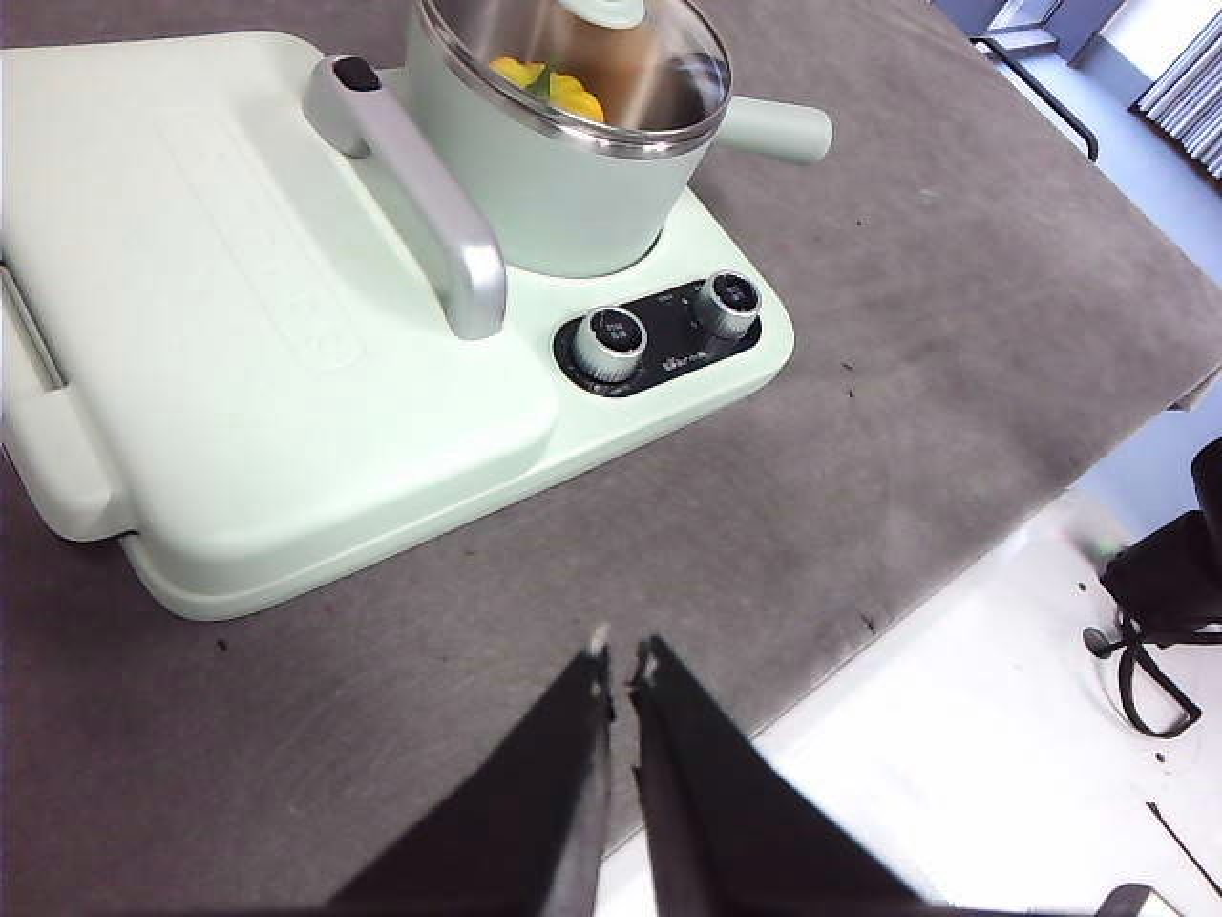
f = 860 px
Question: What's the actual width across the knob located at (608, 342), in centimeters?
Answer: 3 centimeters

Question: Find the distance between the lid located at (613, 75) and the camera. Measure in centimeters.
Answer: 45 centimeters

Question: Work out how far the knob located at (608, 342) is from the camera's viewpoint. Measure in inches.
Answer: 16 inches

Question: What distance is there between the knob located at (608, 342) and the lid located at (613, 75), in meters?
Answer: 0.15 meters

